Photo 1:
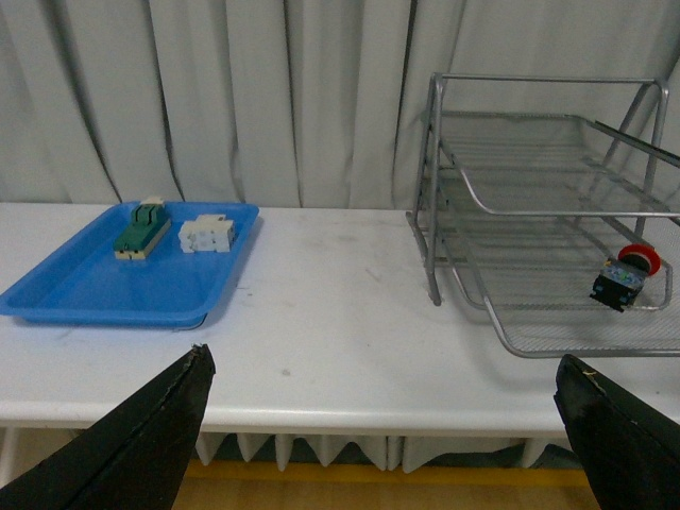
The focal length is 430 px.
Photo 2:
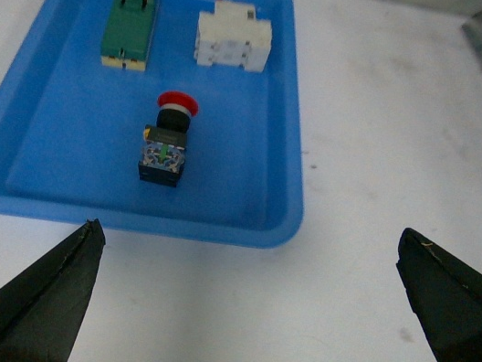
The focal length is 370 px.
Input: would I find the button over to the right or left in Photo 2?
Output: left
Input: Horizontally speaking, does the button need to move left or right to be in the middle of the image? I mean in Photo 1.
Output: left
